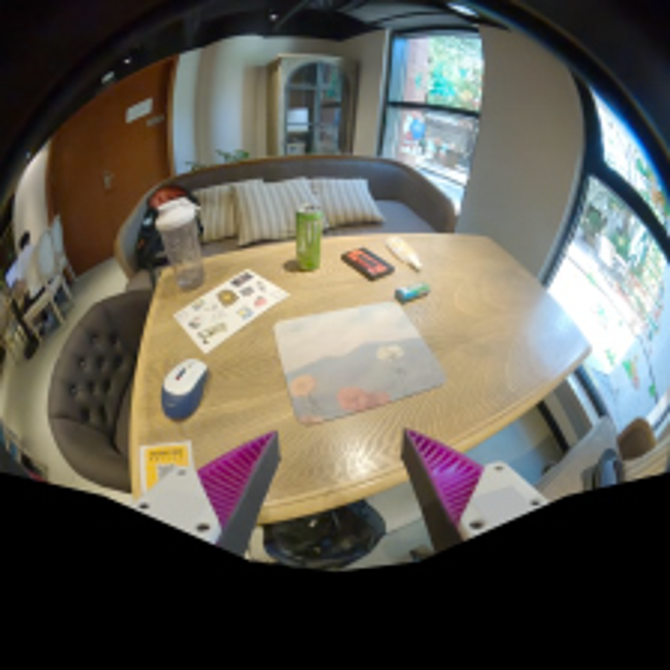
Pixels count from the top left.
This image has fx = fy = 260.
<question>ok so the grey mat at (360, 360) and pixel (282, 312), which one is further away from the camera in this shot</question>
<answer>pixel (282, 312)</answer>
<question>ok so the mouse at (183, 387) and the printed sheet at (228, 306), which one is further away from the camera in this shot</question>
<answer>the printed sheet</answer>
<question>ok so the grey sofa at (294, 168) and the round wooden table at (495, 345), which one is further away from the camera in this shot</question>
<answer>the grey sofa</answer>
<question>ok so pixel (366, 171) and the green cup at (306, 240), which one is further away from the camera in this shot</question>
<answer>pixel (366, 171)</answer>
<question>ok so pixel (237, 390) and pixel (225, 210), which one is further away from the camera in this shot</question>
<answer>pixel (225, 210)</answer>
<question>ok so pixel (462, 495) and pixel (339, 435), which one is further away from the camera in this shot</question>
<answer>pixel (339, 435)</answer>
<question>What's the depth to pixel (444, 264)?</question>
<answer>~26.7 inches</answer>
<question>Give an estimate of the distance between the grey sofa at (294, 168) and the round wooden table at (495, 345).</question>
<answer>~58.6 inches</answer>
